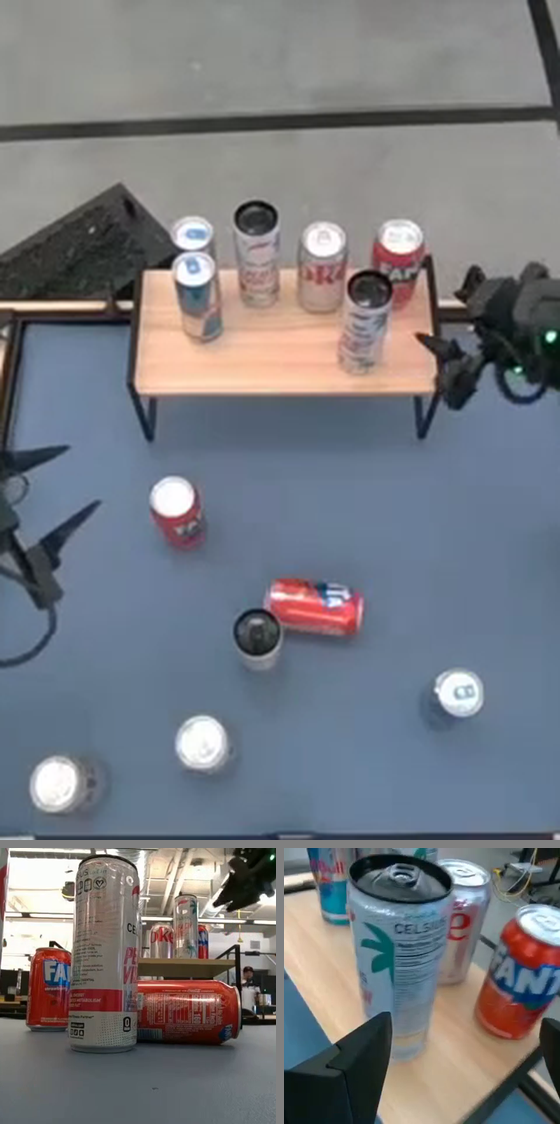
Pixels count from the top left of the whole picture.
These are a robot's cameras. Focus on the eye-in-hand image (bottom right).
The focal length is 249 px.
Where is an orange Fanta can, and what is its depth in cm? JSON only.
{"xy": [535, 979], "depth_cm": 18.6}
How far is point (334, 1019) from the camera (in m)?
0.24
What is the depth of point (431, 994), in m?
0.18
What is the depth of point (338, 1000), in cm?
25.5
